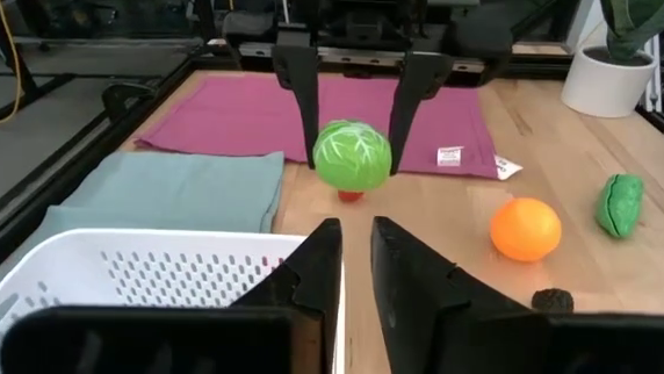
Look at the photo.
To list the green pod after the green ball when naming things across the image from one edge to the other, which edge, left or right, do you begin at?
Left.
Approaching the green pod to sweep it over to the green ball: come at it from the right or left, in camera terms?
Right.
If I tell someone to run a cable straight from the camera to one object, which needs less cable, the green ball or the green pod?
The green ball.
